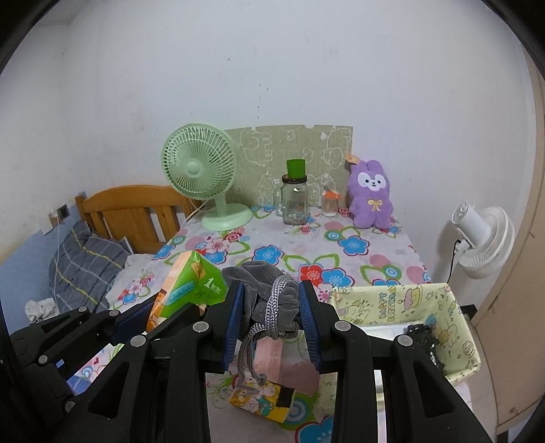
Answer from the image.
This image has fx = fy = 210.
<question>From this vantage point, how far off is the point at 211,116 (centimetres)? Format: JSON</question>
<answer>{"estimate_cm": 61}</answer>
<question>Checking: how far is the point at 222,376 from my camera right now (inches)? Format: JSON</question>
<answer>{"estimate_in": 10}</answer>
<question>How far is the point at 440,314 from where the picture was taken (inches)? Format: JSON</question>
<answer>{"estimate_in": 9}</answer>
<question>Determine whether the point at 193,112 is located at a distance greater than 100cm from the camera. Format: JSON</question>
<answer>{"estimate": false}</answer>
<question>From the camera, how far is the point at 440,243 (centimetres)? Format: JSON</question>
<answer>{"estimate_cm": 69}</answer>
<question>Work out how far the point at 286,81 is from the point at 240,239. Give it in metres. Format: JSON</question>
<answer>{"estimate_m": 0.50}</answer>
